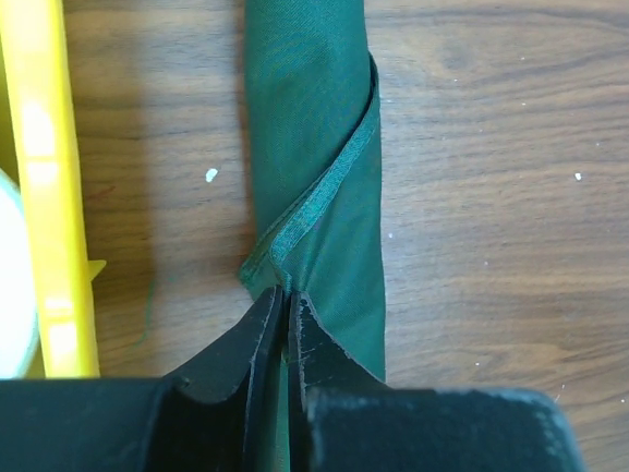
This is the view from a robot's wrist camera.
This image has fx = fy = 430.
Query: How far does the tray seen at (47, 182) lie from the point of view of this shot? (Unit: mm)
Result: Around 116mm.
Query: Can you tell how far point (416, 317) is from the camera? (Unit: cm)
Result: Its depth is about 22.0cm.
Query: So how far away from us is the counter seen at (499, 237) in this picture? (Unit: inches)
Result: 8.7in from the camera.
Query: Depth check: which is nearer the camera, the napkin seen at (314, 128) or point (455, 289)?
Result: The napkin seen at (314, 128) is closer to the camera.
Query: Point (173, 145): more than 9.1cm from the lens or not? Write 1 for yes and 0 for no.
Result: 1
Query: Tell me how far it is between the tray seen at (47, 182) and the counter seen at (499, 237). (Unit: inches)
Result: My estimate is 7.9in.
